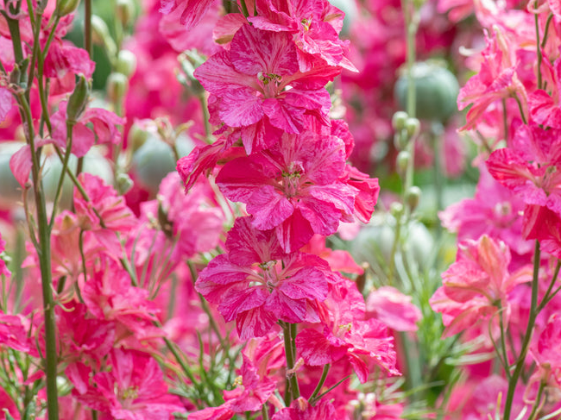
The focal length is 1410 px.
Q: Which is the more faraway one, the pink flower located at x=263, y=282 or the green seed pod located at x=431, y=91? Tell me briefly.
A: the green seed pod
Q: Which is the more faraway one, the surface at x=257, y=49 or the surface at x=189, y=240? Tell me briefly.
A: the surface at x=189, y=240
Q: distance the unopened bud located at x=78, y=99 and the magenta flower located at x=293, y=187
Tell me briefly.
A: 8.2 cm
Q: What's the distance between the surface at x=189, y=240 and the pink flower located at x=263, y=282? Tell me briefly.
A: 11.3 cm
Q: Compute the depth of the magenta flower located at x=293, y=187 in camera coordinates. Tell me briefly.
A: It's roughly 40.4 cm from the lens.
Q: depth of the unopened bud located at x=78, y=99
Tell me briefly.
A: The depth is 44.3 cm.
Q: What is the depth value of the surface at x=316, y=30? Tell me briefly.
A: I'd estimate 40.6 cm.
